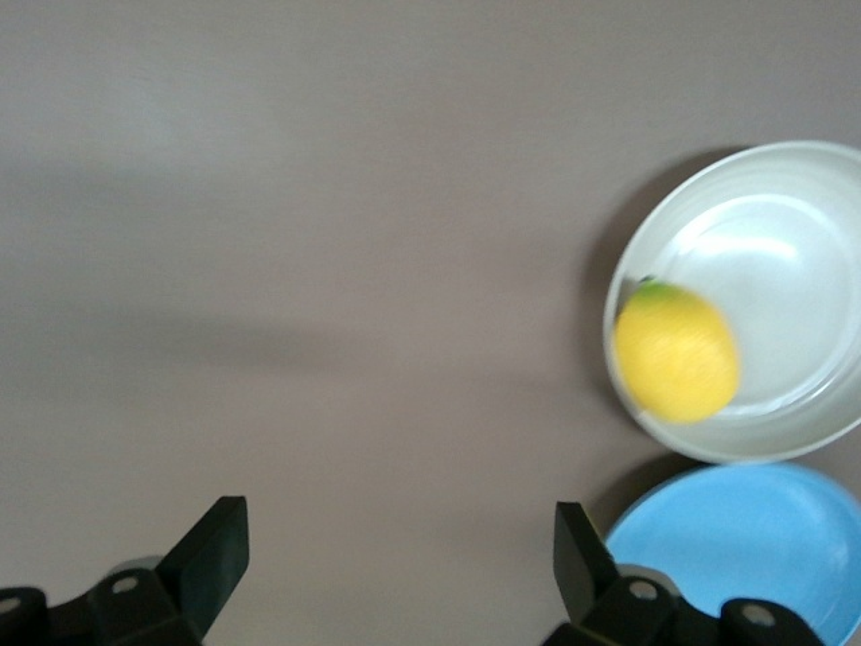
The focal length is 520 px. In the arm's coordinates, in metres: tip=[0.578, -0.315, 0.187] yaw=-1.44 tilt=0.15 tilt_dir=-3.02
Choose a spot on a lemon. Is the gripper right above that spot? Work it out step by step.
Lemon: pixel (677, 354)
Spot straight below the gripper: (418, 358)
Gap right in the picture: about 0.141 m
Gap up in the picture: about 0.016 m
Picture right, in the arm's axes = (cos(yaw), sin(yaw)) = (cos(-1.44), sin(-1.44)) = (0.130, -0.991)
Picture up, in the arm's axes = (-sin(yaw), cos(yaw)) = (0.991, 0.130)
Move = gap right * picture right + gap up * picture up = 0.141 * (0.130, -0.991) + 0.016 * (0.991, 0.130) = (0.034, -0.138) m
New position = tip + move = (0.578, -0.315) + (0.034, -0.138) = (0.612, -0.453) m
Length of the move = sqrt(0.034^2 + (-0.138)^2) = 0.142 m
Lined up (within 0.02 m)? 0.142 >= 0.02, so no
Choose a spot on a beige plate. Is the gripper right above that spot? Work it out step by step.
Beige plate: pixel (787, 229)
Spot straight below the gripper: (418, 358)
Gap right in the picture: about 0.226 m
Gap up in the picture: about 0.078 m
Picture right, in the arm's axes = (cos(yaw), sin(yaw)) = (cos(-1.44), sin(-1.44)) = (0.130, -0.991)
Picture up, in the arm's axes = (-sin(yaw), cos(yaw)) = (0.991, 0.130)
Move = gap right * picture right + gap up * picture up = 0.226 * (0.130, -0.991) + 0.078 * (0.991, 0.130) = (0.107, -0.214) m
New position = tip + move = (0.578, -0.315) + (0.107, -0.214) = (0.685, -0.529) m
Length of the move = sqrt(0.107^2 + (-0.214)^2) = 0.239 m
Lined up (within 0.02 m)? 0.239 >= 0.02, so no
